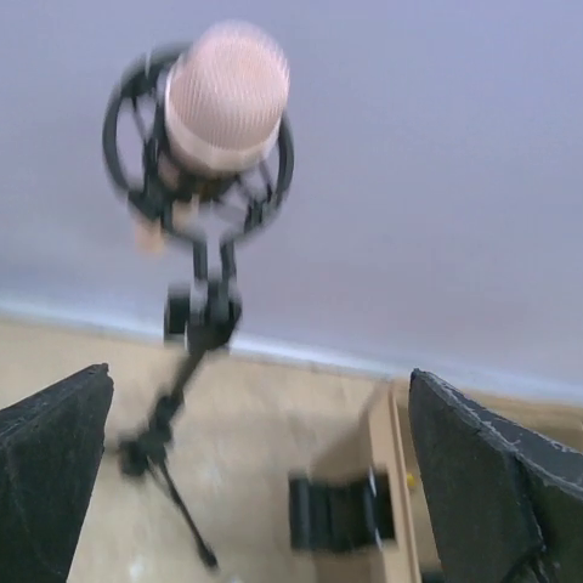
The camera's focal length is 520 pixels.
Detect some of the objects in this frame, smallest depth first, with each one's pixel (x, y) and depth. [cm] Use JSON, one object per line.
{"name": "pink microphone", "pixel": [226, 97], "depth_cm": 19.7}
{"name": "black plastic part", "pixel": [177, 311], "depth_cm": 24.1}
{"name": "black microphone stand", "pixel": [207, 324], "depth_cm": 24.5}
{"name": "black plastic part", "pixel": [210, 328], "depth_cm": 24.7}
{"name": "black plastic part", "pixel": [351, 516], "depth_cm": 36.7}
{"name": "black plastic part", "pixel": [146, 451], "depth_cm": 41.5}

